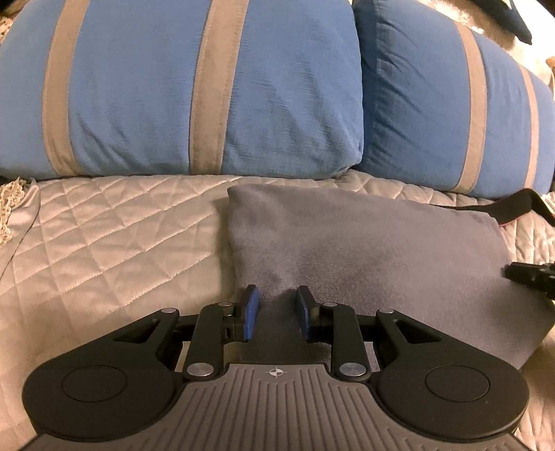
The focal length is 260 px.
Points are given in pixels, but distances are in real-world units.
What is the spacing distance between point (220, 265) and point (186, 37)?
9.81 inches

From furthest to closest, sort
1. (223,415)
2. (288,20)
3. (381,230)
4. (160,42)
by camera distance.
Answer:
(288,20)
(160,42)
(381,230)
(223,415)

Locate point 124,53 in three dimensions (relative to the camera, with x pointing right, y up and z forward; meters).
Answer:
(-0.170, 0.203, 0.201)

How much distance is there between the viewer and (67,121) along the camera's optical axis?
214 millimetres

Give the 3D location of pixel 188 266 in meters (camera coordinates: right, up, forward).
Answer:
(-0.069, -0.026, 0.199)

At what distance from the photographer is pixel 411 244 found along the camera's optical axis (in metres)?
0.173

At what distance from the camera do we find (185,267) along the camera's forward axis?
0.198 m

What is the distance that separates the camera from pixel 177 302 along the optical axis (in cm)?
17.1

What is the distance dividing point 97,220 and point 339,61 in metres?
0.339

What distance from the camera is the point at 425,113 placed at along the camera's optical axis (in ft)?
0.943

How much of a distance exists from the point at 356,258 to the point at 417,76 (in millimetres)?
294

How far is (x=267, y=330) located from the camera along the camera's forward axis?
130 mm

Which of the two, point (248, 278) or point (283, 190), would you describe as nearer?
point (248, 278)

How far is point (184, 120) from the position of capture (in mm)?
257

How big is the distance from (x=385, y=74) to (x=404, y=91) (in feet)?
0.112

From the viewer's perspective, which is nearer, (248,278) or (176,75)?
(248,278)

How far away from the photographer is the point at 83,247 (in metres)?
0.199

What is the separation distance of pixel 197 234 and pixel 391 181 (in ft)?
0.875

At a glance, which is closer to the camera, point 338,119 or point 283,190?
point 283,190

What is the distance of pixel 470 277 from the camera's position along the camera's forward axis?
15.5 cm

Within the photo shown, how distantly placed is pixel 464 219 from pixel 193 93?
0.316 meters

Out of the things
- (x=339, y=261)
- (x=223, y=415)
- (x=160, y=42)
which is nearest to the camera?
(x=223, y=415)

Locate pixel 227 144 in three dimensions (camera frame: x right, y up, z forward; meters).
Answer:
(-0.054, 0.104, 0.284)
